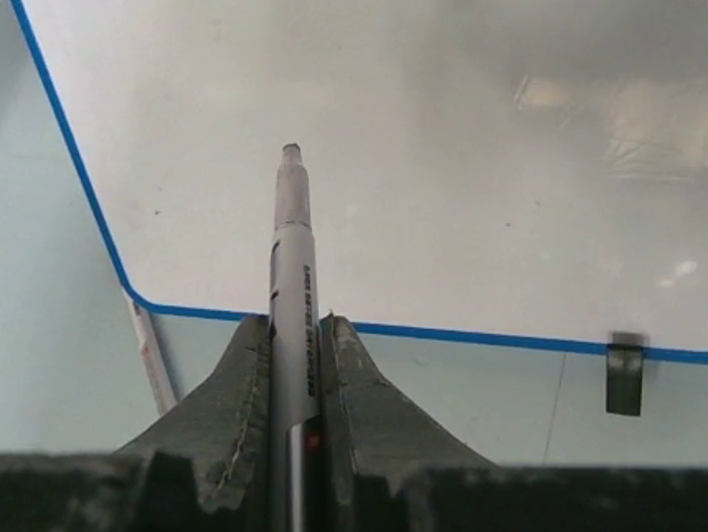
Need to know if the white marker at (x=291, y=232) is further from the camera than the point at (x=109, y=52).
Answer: no
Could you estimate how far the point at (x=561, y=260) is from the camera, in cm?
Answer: 28.0 centimeters
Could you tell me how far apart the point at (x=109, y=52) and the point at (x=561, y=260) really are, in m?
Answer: 0.207 meters
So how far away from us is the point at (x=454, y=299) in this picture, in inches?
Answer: 12.0 inches
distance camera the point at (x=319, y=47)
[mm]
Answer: 266 millimeters
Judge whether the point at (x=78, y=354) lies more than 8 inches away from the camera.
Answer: yes
